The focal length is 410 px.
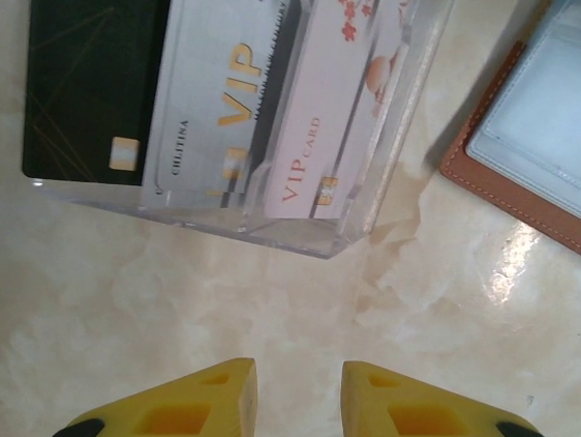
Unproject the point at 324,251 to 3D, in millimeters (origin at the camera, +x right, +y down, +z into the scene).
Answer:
(15, 15, 187)

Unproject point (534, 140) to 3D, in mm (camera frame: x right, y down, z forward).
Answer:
(97, -31, 159)

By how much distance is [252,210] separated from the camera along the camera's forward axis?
14.1cm

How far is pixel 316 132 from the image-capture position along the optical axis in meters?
0.143

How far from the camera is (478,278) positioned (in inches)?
7.45

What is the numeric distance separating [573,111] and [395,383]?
13.8cm

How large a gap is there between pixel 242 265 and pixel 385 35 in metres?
0.118

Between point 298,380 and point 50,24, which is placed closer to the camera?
point 50,24

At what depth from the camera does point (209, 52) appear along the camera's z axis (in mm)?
125

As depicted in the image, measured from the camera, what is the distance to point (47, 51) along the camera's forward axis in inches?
4.52

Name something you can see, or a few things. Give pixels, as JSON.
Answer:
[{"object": "clear tray", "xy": [313, 238]}]

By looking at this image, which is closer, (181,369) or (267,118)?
(267,118)

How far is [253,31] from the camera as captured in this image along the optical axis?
0.429 feet

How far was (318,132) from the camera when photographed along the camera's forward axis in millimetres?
143

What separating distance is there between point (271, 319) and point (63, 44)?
14.6cm

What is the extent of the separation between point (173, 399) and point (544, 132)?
16.2cm

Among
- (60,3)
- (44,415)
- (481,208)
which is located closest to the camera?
(60,3)

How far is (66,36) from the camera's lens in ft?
0.380
